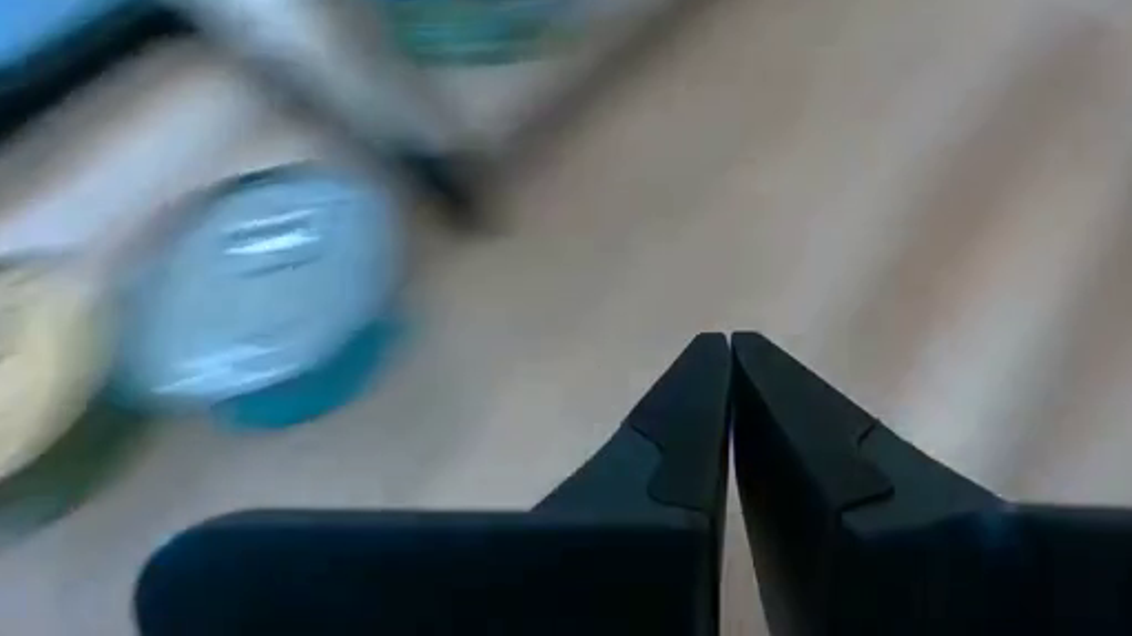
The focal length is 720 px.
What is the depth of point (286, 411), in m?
0.23
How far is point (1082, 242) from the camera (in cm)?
26.2
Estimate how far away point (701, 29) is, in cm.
32.3
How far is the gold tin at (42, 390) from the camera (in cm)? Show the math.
Real span ≈ 8.5 cm
Opposite edges: (42, 258), (42, 519)
Span in the image = 519 − 258 = 261 px
Depth = focal length × real span ÷ span in the image = 720 × 8.5 ÷ 261 = 23.4 cm
